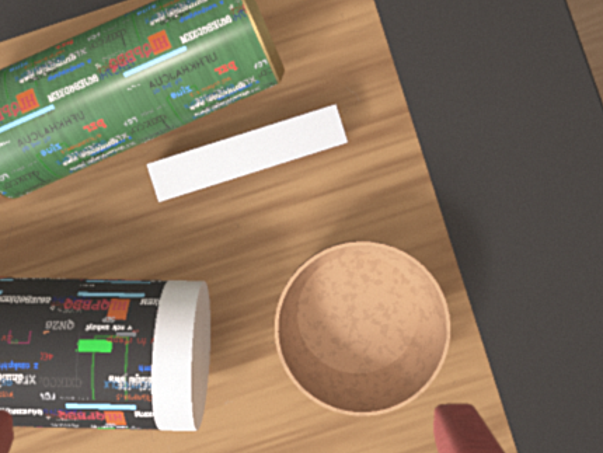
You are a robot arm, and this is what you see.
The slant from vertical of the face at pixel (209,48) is 79°.
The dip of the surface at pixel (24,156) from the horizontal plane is 32°.
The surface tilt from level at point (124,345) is 22°.
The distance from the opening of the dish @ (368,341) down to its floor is 27 millimetres.
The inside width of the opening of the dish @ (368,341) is 72 millimetres.
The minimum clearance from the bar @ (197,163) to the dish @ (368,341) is 41 millimetres.
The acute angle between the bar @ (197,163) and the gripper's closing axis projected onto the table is 17°.
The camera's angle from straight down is 7°.
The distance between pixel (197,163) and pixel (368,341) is 114 millimetres.
